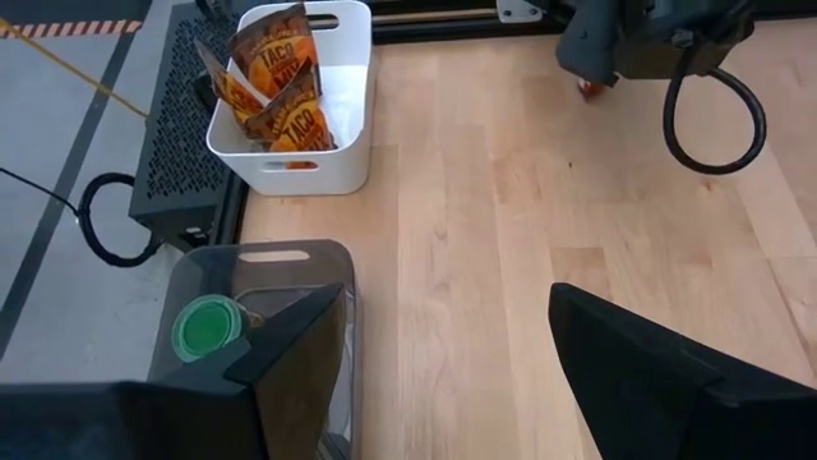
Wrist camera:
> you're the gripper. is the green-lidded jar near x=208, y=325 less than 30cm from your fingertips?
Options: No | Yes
Yes
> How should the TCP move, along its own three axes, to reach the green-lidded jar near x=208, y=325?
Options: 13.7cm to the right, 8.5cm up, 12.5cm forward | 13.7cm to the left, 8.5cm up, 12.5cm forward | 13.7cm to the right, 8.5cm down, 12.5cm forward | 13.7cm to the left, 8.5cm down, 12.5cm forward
13.7cm to the left, 8.5cm down, 12.5cm forward
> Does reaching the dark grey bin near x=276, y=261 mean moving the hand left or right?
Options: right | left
left
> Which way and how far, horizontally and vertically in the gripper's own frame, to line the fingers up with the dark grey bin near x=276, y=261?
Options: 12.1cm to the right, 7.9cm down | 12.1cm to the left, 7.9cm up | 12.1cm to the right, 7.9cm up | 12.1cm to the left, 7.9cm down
12.1cm to the left, 7.9cm down
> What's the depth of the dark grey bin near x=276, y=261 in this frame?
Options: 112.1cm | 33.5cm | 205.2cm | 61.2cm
33.5cm
